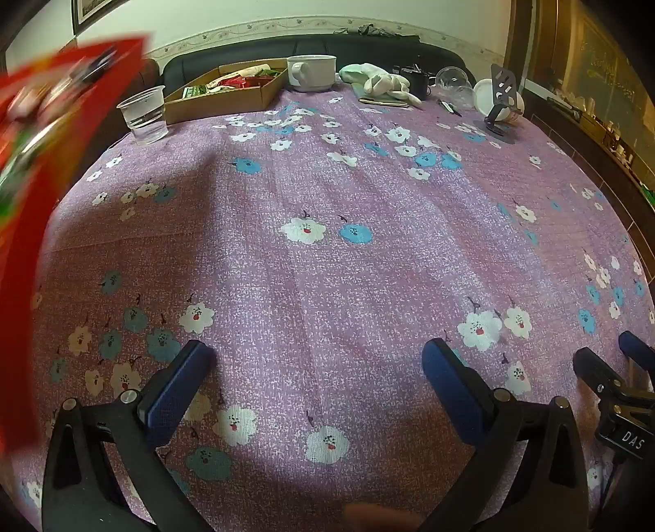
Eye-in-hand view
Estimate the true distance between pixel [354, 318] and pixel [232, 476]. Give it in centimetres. approximately 9.1 centimetres
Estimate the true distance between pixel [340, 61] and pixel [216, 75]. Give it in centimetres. approximately 87.8 centimetres
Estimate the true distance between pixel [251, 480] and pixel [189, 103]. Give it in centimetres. approximately 40.4 centimetres
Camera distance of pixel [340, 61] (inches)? approximately 37.9 inches
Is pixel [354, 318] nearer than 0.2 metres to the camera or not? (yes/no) yes
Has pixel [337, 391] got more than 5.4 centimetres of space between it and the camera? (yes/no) yes
